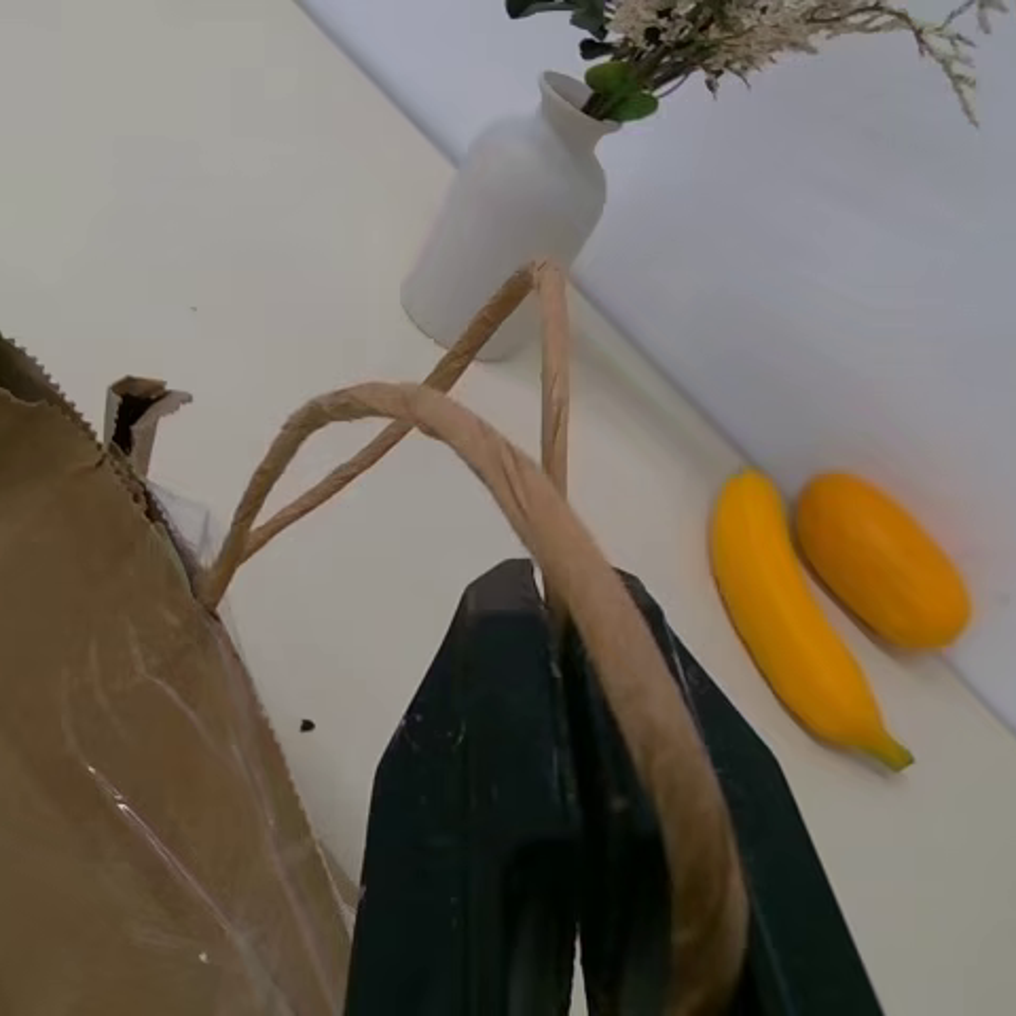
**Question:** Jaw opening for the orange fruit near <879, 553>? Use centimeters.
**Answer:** approximately 6.2 centimeters

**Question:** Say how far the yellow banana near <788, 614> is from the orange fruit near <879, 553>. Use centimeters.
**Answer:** approximately 9.4 centimeters

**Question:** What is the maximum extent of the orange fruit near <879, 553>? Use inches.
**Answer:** approximately 4.6 inches

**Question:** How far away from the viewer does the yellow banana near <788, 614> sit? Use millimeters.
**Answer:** approximately 406 millimeters

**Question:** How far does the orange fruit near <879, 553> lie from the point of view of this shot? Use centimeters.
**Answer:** approximately 46.0 centimeters

